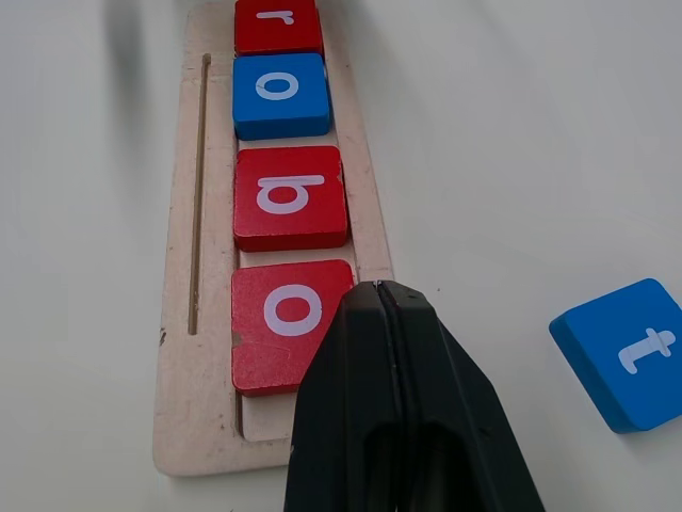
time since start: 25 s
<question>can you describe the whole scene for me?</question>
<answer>a light wooden tray holds a column of red and blue tiles with white lowercase letters on them, all on a pale white surface. a separate blue tile with a letter t sits off to the right. the black gripper reaches in from the bottom, near the end of the tray.</answer>
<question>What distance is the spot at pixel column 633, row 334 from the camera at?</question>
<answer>10.9 centimeters</answer>
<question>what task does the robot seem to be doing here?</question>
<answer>spelling a word with letter tiles</answer>
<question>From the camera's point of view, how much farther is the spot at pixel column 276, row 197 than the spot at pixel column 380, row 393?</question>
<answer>6.1 centimeters</answer>
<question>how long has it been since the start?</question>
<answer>it's been 25 seconds since the start.</answer>
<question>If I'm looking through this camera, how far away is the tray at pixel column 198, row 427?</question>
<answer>10.0 centimeters</answer>
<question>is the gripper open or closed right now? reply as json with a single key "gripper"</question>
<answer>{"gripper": "closed"}</answer>
